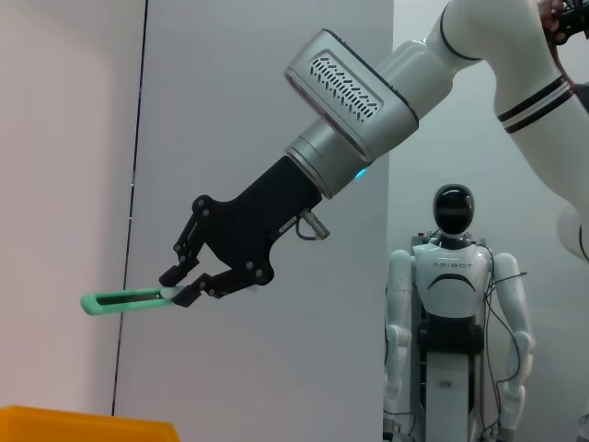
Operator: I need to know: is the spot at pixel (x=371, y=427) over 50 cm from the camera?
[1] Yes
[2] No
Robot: [1]
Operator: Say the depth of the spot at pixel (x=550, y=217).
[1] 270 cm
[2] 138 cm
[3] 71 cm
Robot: [1]
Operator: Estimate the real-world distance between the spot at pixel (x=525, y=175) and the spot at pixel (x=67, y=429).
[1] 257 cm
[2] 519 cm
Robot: [1]
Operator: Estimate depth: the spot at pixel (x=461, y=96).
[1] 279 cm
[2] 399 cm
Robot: [1]
